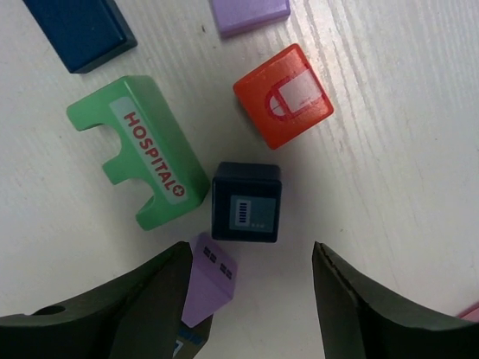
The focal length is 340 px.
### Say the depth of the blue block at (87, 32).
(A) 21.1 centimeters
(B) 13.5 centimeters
B

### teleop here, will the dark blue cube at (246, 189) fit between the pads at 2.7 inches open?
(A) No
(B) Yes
B

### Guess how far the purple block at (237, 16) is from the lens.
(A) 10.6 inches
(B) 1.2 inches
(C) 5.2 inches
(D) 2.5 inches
C

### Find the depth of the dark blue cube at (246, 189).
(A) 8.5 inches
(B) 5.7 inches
B

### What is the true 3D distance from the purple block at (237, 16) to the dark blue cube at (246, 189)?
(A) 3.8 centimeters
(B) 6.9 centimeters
B

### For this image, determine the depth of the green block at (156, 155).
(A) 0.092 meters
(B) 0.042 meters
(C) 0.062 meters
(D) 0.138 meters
D

